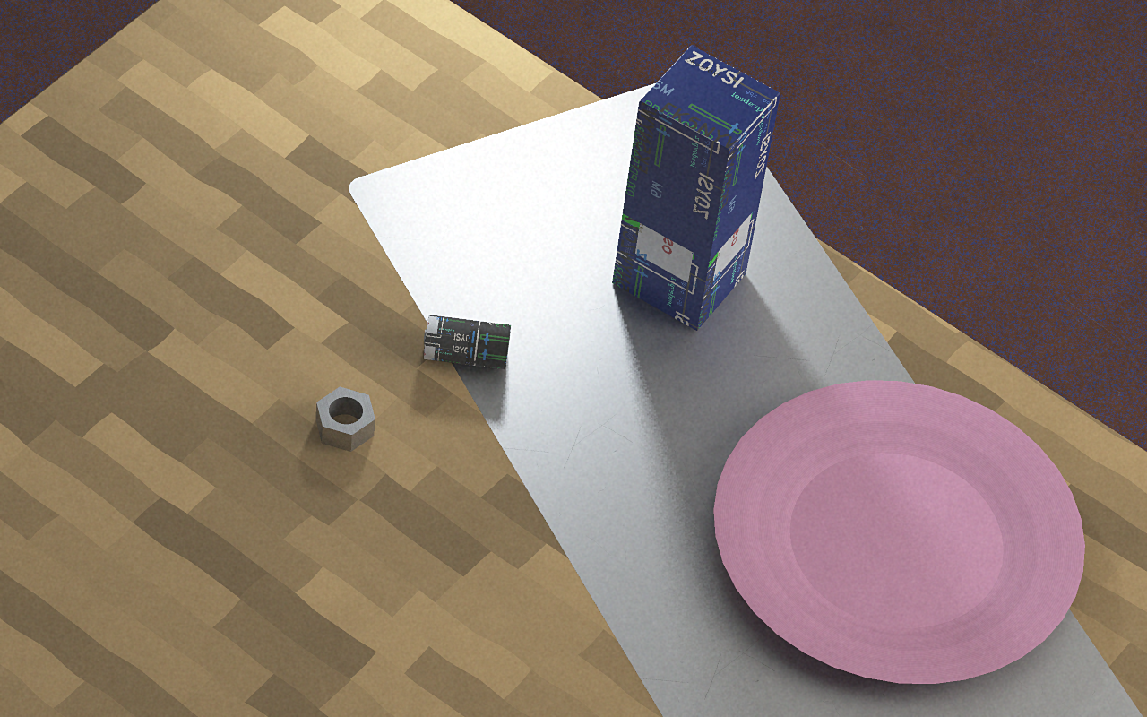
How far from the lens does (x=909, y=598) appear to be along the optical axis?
268.4 cm

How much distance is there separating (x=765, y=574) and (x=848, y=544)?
71mm

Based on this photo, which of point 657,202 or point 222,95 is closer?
point 657,202

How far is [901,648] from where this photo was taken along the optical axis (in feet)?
8.689

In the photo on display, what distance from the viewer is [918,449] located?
276.5 cm

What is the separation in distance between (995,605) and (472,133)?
56.8 cm

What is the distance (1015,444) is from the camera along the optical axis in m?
2.763

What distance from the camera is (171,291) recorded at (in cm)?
280.4

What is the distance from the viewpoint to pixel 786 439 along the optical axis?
2.751 m

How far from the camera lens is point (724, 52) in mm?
4216

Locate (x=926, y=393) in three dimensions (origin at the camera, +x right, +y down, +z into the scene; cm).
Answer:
(25.9, 2.6, 278.4)

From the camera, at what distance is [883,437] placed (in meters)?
2.767

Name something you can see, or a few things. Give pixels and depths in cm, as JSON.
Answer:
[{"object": "battery", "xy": [467, 341], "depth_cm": 276.1}, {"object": "plate", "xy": [899, 531], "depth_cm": 271.9}]

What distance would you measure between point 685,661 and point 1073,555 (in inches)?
11.61

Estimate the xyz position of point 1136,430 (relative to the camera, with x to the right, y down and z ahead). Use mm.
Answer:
(584, 75, 3931)

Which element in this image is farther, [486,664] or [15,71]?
[15,71]

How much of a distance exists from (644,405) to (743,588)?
0.185 meters
